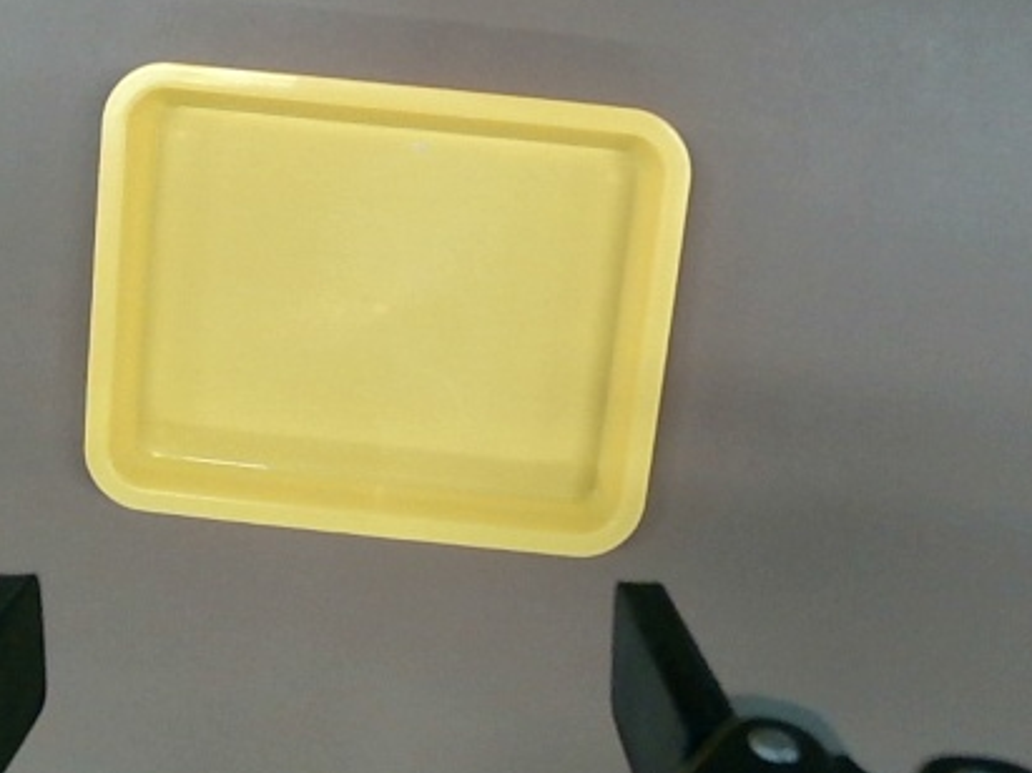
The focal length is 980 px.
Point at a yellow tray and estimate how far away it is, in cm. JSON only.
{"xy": [382, 312], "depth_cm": 58.8}
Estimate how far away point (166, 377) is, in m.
0.598
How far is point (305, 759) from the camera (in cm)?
62.8
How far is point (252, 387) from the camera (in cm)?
59.7
